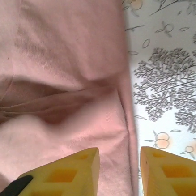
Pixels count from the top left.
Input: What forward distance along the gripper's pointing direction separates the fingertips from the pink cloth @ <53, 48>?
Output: 0.070 m
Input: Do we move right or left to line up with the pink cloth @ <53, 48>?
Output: left
